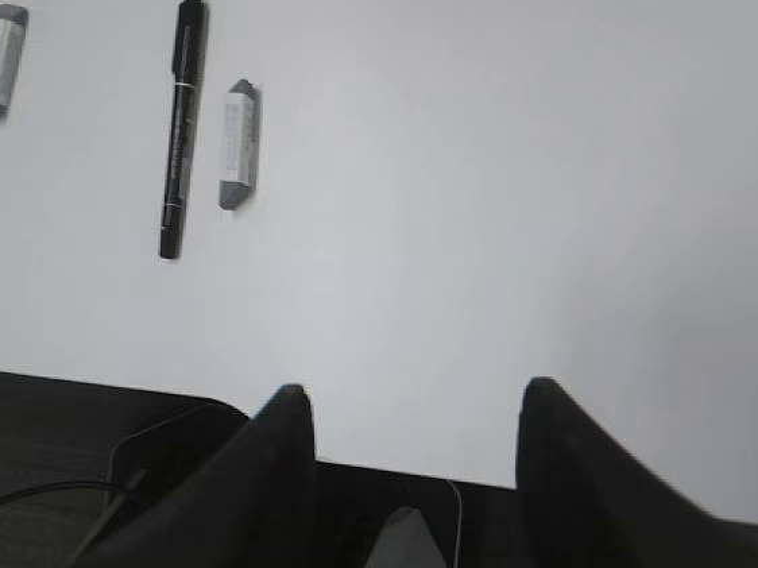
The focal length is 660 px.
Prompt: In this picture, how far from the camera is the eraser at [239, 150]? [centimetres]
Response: I'd say 33.0 cm.

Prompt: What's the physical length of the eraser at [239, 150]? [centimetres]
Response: Approximately 6.3 cm.

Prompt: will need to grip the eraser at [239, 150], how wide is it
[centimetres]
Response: The eraser at [239, 150]: about 1.7 cm.

